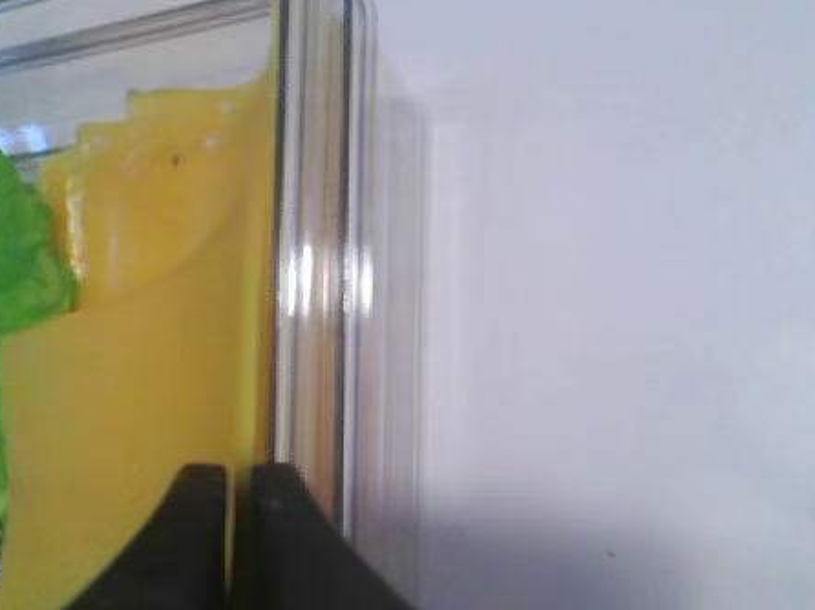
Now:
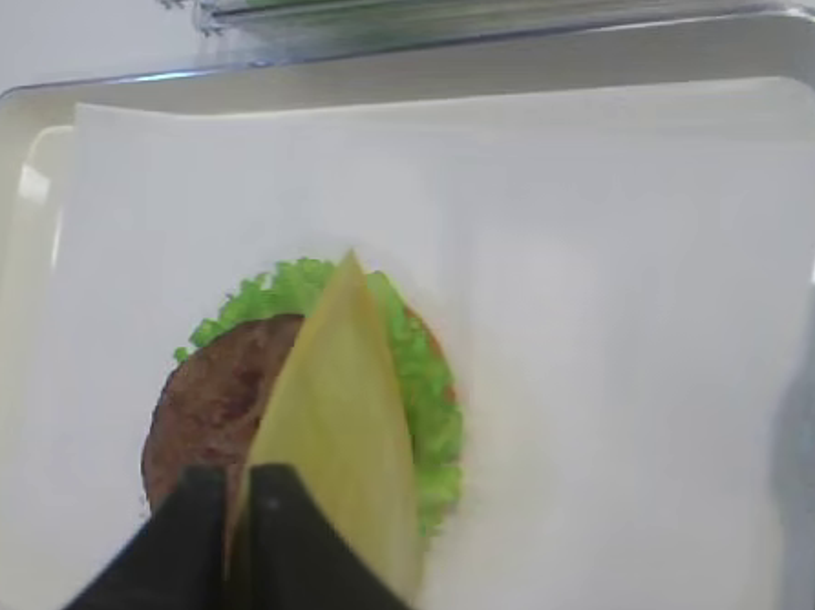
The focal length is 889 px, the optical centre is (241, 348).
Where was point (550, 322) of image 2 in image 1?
out of view
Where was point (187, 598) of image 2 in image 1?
on the gripper
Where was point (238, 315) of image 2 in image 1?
out of view
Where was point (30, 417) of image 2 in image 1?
out of view
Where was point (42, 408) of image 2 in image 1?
out of view
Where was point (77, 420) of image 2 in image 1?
out of view
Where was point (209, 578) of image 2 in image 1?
on the gripper
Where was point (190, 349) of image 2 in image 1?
out of view
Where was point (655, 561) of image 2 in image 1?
out of view
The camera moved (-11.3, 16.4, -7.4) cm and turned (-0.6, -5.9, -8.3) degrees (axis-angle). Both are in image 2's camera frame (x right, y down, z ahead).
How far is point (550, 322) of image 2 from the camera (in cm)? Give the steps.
Same point in image 1: out of view, so can't triangulate
Depth ≈ 28.5 cm
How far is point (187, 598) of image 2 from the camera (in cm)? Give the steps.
Same point in image 1: it moves with the camera, so can't triangulate
Depth ≈ 8.2 cm
